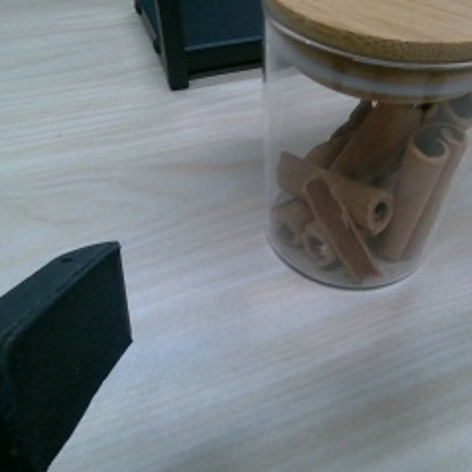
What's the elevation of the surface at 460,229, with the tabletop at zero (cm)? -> 0.0 centimeters
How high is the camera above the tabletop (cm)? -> 12.8 centimeters
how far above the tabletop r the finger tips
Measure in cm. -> 3.6 centimeters
